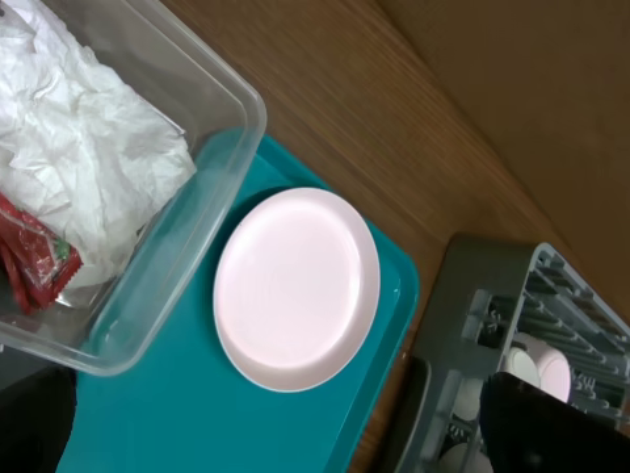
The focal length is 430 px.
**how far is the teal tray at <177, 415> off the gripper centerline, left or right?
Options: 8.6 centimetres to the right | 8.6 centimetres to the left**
8.6 centimetres to the left

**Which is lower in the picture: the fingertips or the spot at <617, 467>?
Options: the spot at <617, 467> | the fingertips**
the spot at <617, 467>

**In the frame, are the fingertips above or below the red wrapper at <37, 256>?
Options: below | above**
below

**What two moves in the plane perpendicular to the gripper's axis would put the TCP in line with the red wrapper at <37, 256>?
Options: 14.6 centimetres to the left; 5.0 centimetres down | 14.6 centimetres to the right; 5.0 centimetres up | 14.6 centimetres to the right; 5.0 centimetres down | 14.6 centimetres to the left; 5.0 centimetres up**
14.6 centimetres to the left; 5.0 centimetres down

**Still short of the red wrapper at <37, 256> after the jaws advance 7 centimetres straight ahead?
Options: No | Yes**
Yes

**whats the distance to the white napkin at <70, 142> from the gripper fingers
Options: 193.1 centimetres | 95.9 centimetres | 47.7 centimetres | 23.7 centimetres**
23.7 centimetres

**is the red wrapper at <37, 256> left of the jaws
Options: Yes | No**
Yes

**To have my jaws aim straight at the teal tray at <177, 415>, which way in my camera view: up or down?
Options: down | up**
down

